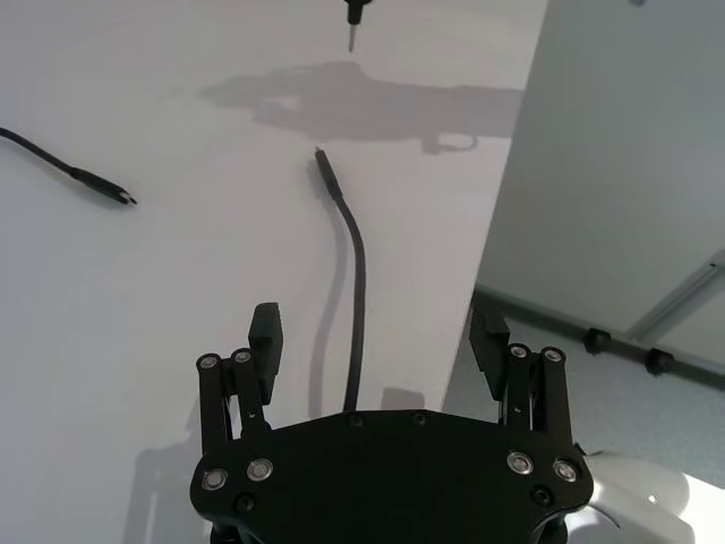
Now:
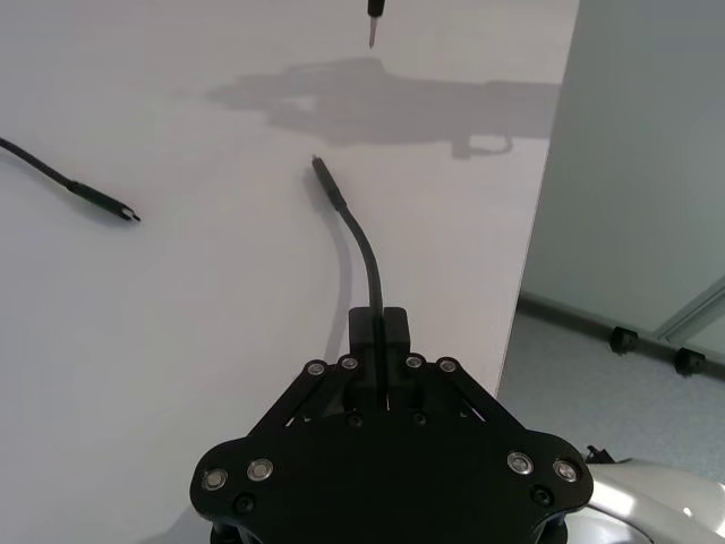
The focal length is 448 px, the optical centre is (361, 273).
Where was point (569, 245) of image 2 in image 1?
[545, 247]
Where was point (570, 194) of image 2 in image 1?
[545, 198]
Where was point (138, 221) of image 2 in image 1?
[135, 204]
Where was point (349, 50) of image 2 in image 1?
[332, 54]
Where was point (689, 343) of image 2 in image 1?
[659, 344]
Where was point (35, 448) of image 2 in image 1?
[40, 403]
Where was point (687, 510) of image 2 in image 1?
[652, 497]
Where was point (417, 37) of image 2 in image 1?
[395, 45]
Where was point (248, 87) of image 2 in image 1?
[237, 86]
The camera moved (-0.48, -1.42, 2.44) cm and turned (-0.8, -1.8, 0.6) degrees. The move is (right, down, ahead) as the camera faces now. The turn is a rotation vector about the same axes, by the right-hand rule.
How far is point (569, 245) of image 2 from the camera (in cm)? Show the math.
Match in image 1: (545, 247)
Lens distortion: small
Without the rotation = (545, 247) rotated by (0.8, 1.8, -0.6) degrees = (562, 238)
Parallax in x = 562 - 569 = -7 px, too small to triangulate
Depth ≈ 93.0 cm
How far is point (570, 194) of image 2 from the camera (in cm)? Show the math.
Match in image 1: (545, 198)
Lens distortion: small
Without the rotation = (545, 198) rotated by (0.8, 1.8, -0.6) degrees = (561, 188)
Parallax in x = 561 - 570 = -9 px, too small to triangulate
Depth ≈ 82.8 cm
